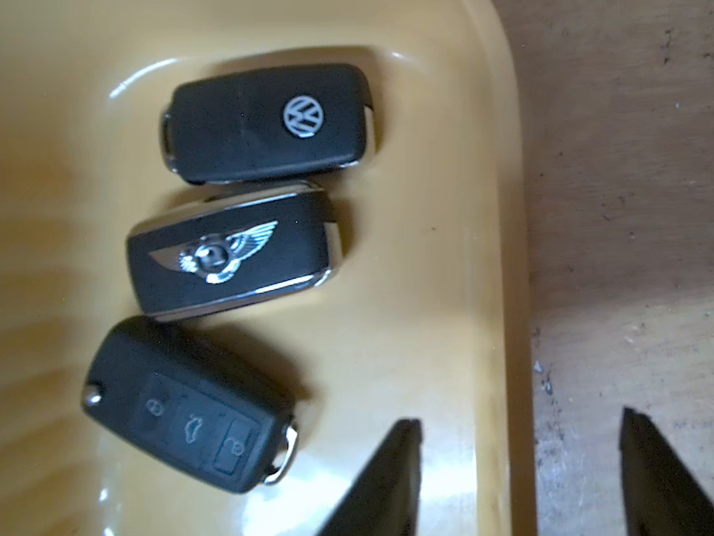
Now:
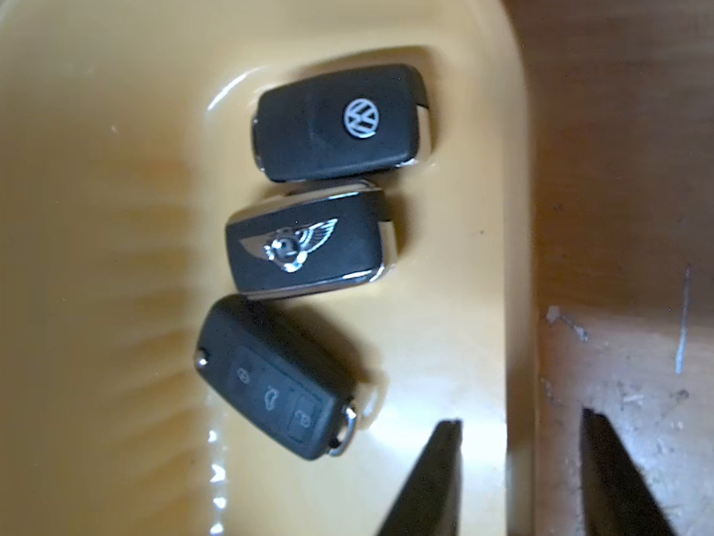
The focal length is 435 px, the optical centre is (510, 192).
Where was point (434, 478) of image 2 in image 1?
on the gripper
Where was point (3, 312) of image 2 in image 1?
out of view
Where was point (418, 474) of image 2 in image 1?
on the gripper
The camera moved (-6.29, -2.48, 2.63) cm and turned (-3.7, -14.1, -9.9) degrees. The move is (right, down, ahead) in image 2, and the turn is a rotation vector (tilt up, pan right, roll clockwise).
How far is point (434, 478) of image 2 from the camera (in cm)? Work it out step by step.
Same point in image 1: it moves with the camera, so can't triangulate
Depth ≈ 8.0 cm
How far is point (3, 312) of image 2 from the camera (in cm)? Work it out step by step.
Same point in image 1: out of view, so can't triangulate
Depth ≈ 11.9 cm
